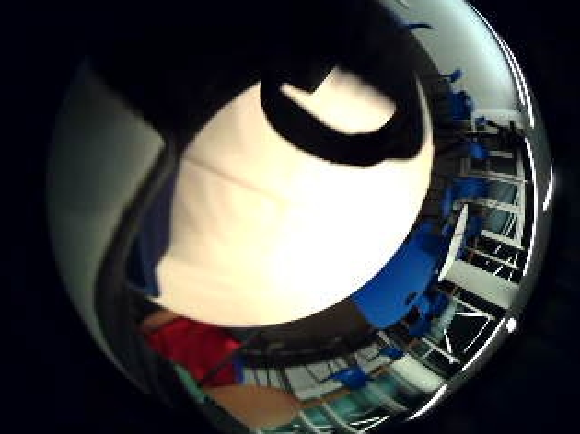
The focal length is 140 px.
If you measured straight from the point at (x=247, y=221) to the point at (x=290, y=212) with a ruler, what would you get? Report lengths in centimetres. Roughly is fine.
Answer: 7 cm
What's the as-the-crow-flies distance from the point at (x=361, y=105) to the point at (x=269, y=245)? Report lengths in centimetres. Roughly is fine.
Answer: 32 cm
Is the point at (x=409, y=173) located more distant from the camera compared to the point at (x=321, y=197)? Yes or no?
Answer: yes
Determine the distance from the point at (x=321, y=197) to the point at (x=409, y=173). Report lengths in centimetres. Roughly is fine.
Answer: 29 cm
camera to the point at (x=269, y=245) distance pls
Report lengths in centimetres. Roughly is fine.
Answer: 24 cm
